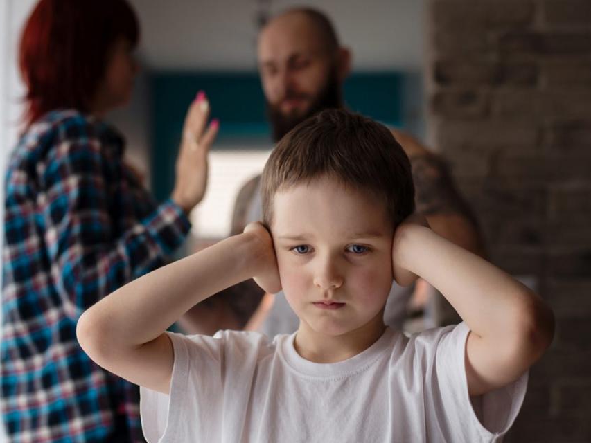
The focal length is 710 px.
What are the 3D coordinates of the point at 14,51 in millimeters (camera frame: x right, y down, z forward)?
(-562, -340, 1405)

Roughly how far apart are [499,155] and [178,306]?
1499 millimetres

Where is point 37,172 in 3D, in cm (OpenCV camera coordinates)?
(-41, -8, 111)

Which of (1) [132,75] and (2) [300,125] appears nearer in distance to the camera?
(2) [300,125]

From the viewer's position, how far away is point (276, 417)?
73 centimetres

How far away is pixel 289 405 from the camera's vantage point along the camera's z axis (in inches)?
28.7

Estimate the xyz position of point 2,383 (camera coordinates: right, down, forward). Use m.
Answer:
(-0.47, 0.26, 1.12)

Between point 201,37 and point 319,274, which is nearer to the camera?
point 319,274

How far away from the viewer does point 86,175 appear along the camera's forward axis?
42.7 inches

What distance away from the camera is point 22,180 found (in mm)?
1105

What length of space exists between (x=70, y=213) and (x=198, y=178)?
0.24 metres

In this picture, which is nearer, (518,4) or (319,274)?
(319,274)

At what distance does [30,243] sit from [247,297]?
0.43 meters

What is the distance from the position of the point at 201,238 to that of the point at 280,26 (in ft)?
11.7

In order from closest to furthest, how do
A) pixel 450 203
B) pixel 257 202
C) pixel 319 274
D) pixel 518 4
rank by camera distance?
pixel 319 274 → pixel 450 203 → pixel 257 202 → pixel 518 4

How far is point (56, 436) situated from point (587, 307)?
1.51 meters

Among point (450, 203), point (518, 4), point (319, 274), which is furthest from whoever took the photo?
point (518, 4)

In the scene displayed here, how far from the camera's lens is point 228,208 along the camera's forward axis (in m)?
5.13

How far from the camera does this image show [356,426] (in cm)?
71

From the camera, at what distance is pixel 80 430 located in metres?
1.07

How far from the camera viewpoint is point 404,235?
2.33ft

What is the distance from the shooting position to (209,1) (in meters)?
3.74

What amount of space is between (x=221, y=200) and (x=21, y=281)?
3968mm
